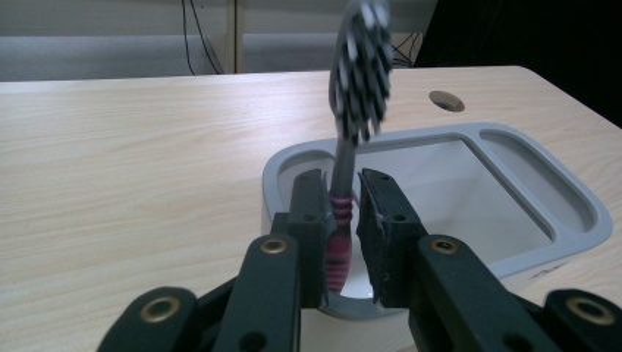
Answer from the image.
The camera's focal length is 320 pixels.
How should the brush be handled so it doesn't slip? Grip it firmly but gently by the handle, keeping the bristles clear of the jaws.
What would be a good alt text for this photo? A robotic gripper holds a brush upright near a grey-rimmed container on a light wooden table.
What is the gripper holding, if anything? A brush that looks like a toothbrush
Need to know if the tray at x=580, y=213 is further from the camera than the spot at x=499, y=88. No
